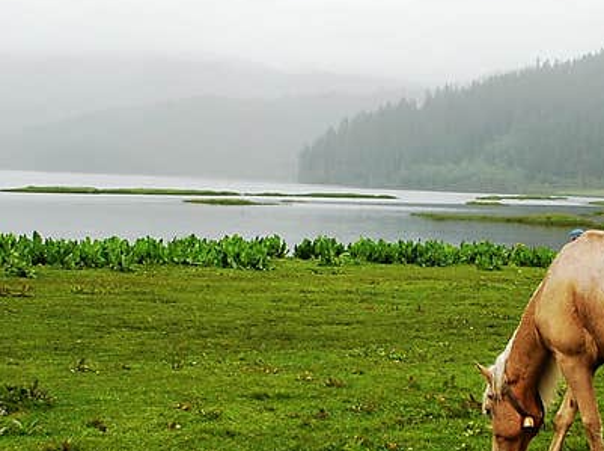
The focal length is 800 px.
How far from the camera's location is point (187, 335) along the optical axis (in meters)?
20.7

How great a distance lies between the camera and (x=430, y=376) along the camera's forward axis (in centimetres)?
1584

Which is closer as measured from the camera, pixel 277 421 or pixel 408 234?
pixel 277 421

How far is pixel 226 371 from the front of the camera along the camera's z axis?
54.1 feet

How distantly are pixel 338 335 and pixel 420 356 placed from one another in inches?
133

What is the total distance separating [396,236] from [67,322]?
153 feet

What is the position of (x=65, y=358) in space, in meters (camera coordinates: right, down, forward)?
(-5.12, 2.92, 17.82)

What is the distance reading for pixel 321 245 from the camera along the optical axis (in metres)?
38.9

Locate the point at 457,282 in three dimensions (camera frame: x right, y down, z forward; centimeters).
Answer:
(612, 227, 3123)

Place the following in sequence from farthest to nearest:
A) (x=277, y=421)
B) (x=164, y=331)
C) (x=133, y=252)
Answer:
(x=133, y=252) → (x=164, y=331) → (x=277, y=421)

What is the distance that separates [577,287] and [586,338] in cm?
60

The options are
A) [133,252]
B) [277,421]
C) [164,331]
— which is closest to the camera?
[277,421]

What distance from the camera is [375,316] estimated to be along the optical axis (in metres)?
23.7

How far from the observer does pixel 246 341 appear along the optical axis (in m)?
20.1

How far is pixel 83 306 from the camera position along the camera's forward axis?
24120 millimetres

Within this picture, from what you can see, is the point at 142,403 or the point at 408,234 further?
the point at 408,234

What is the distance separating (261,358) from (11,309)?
9.01 meters

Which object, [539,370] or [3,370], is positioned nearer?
[539,370]

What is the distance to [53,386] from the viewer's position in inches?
594

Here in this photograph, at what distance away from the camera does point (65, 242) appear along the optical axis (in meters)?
34.3

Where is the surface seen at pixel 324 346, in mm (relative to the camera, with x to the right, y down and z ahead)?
(563, 2984, 19643)

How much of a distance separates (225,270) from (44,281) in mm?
7535

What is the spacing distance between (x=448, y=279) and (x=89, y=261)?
1460 centimetres
